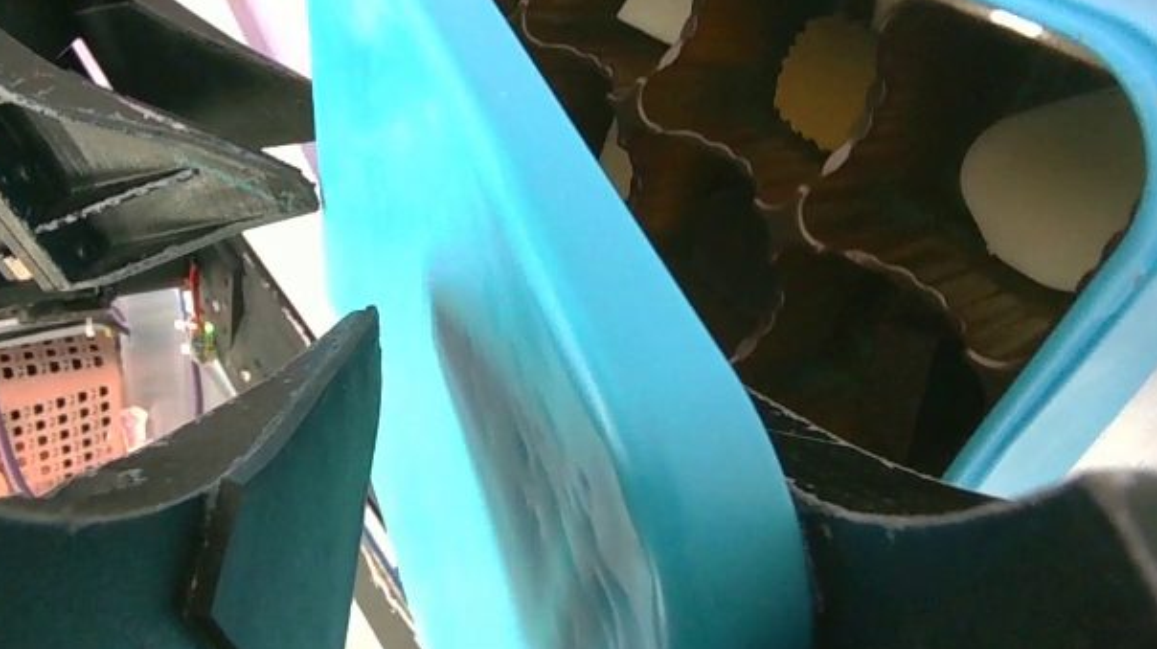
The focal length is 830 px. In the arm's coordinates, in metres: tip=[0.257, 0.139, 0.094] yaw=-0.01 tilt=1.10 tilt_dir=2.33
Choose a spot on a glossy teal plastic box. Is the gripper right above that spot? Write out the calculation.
Glossy teal plastic box: pixel (581, 489)
Where the gripper would land: (498, 325)
Error right in the picture: about 0.062 m
Error up in the picture: about 0.007 m, after correcting for the viewing angle (in raw pixels, the point is below the landing spot)
Picture right, in the arm's axes = (cos(yaw), sin(yaw)) = (cos(-0.01), sin(-0.01)) = (1.000, -0.010)
Picture up, in the arm's axes = (-sin(yaw), cos(yaw)) = (0.010, 1.000)
Move = error right * picture right + error up * picture up = 0.062 * (1.000, -0.010) + 0.007 * (0.010, 1.000) = (0.062, 0.006) m
Goal = tip + move = (0.257, 0.139) + (0.062, 0.006) = (0.319, 0.145) m
Length of the move = sqrt(0.062^2 + 0.006^2) = 0.062 m
Lined up (within 0.02 m)? 0.062 >= 0.02, so no
